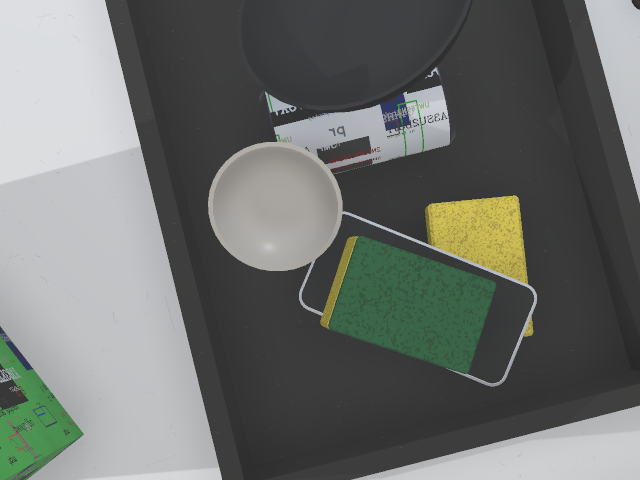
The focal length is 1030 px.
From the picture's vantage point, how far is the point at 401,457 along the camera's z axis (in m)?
0.645

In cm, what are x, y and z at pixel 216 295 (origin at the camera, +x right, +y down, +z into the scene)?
(-7.3, 3.9, 72.3)

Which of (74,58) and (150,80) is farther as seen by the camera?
(74,58)

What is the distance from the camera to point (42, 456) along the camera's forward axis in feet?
2.009

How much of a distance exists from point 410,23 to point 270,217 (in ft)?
0.512

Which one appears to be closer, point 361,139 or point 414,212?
point 361,139

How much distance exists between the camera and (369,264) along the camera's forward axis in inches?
25.03

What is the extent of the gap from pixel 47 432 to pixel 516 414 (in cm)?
29.7

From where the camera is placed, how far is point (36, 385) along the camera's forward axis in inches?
27.59

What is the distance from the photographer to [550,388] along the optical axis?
28.33 inches

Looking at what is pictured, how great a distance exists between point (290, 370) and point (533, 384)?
6.71 inches

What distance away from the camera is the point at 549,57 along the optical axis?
28.61 inches

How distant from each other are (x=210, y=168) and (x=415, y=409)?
223 mm

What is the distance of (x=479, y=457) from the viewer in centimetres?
72.0

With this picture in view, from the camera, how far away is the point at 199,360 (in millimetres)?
649

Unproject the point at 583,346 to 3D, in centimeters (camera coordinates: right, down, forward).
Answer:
(18.5, 7.5, 72.1)
